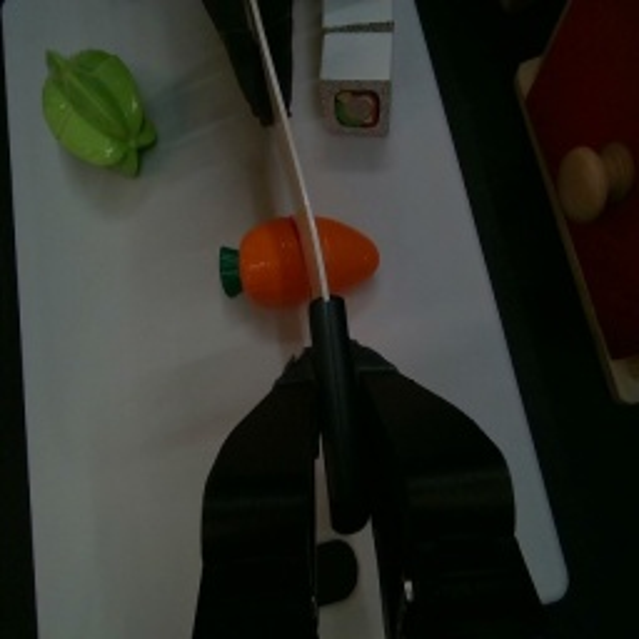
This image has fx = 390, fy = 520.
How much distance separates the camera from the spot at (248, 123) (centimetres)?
Looks like 25.7 cm.
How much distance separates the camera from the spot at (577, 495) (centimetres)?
Looks like 19.0 cm.
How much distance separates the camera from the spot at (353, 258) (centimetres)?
Looks like 20.1 cm.
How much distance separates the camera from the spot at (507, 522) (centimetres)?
Looks like 7.3 cm.
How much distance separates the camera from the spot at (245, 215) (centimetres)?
Looks like 24.5 cm.
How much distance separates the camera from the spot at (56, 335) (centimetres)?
Looks like 24.9 cm.
